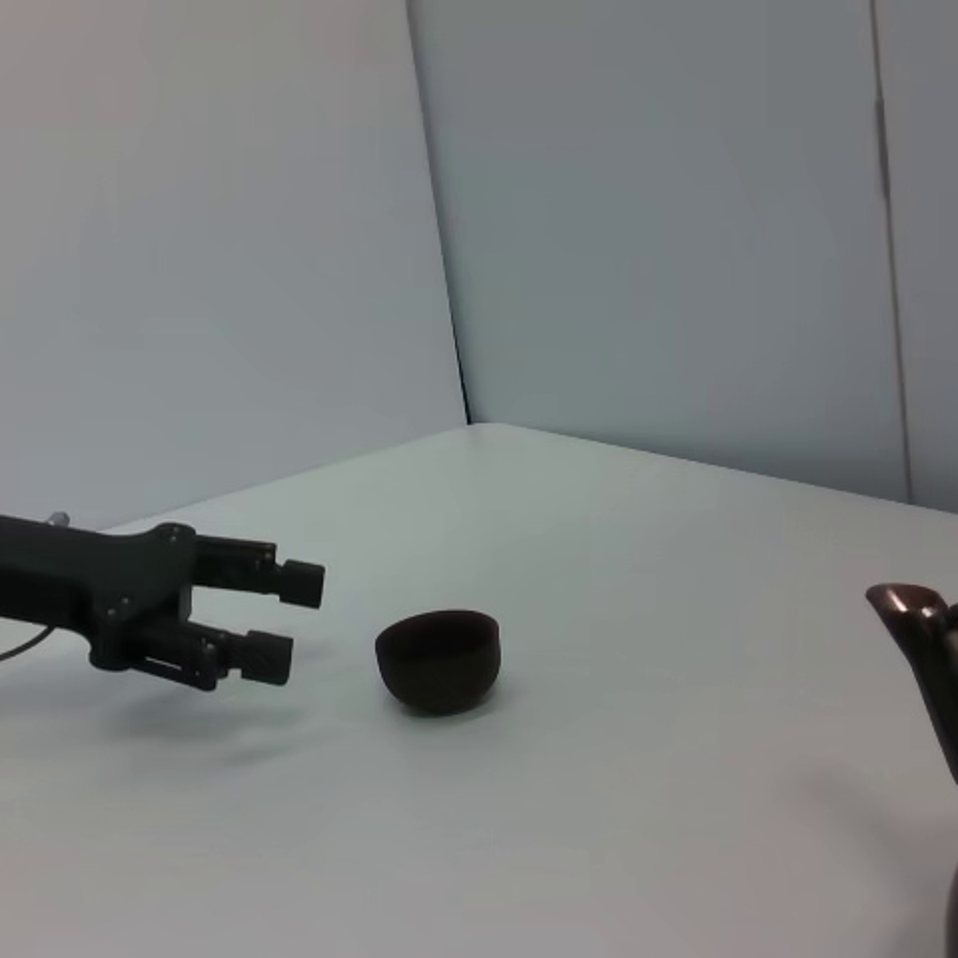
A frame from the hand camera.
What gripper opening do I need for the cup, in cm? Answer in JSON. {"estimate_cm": 4.9}
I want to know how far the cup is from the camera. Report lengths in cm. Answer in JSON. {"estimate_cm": 46.7}
